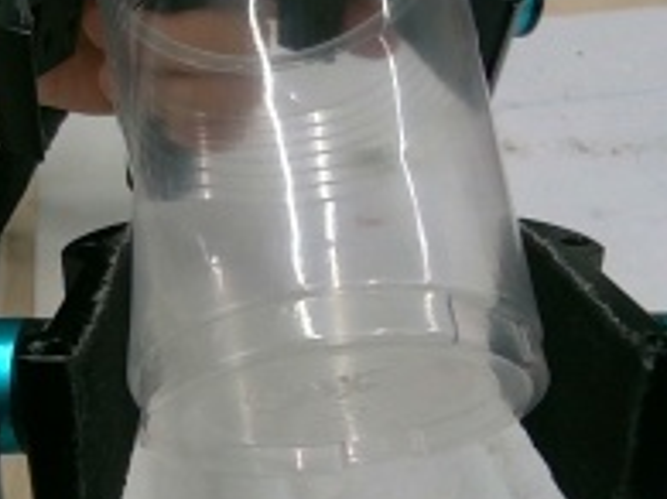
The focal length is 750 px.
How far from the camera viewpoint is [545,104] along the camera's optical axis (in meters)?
0.45

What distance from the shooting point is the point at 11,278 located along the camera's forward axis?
0.980 feet

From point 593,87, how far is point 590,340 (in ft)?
1.37

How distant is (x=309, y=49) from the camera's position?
0.09m

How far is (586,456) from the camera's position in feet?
0.30

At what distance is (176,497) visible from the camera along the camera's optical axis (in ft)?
0.72

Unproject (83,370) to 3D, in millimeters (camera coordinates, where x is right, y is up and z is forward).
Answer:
(-26, -13, 75)

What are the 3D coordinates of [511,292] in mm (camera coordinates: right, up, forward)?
(20, -5, 90)

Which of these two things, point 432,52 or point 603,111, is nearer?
point 432,52

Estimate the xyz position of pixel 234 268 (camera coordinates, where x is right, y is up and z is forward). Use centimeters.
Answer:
(-1.1, -0.2, 8.1)

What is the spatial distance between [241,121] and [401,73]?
0.80 inches

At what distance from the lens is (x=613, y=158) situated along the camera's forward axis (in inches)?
15.86

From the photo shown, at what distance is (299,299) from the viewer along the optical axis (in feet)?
0.26

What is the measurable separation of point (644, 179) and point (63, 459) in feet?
1.20

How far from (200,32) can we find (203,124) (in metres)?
0.01

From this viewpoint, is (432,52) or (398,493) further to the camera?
(398,493)

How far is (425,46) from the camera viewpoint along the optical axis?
0.09 m

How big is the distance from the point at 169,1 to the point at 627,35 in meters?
0.52

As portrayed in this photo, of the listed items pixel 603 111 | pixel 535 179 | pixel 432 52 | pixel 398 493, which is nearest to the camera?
pixel 432 52

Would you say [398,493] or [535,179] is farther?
[535,179]

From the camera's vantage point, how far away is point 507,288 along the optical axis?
0.09 m

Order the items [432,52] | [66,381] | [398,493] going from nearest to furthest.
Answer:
1. [66,381]
2. [432,52]
3. [398,493]

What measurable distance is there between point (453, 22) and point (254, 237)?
40mm
